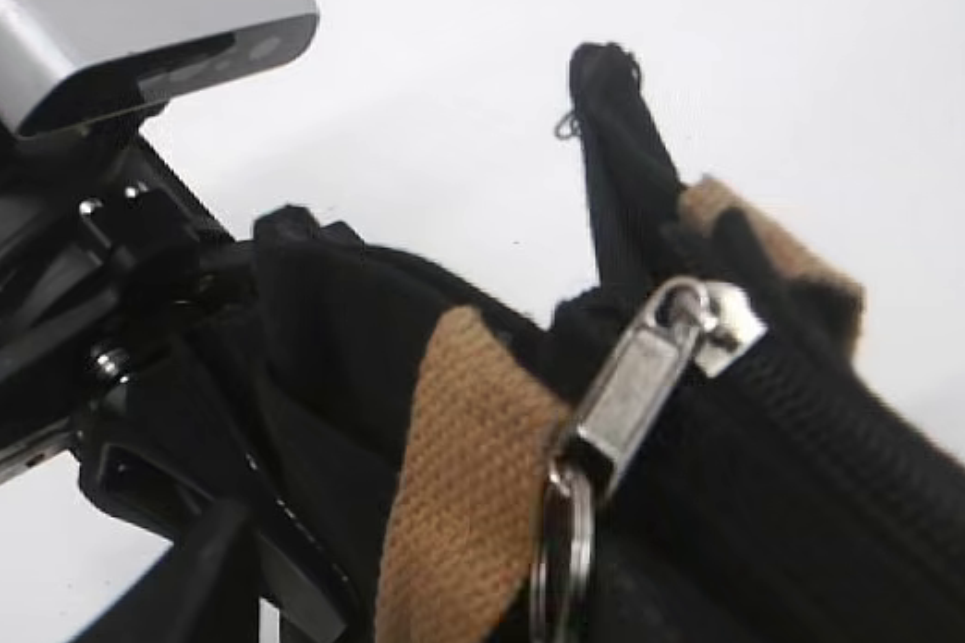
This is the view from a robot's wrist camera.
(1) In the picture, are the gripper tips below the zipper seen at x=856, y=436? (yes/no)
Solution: yes
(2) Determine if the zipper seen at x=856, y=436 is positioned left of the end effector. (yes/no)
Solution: no
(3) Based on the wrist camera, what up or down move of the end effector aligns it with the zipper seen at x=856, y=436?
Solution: 2.2 centimetres up
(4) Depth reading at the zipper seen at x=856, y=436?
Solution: approx. 10.9 centimetres
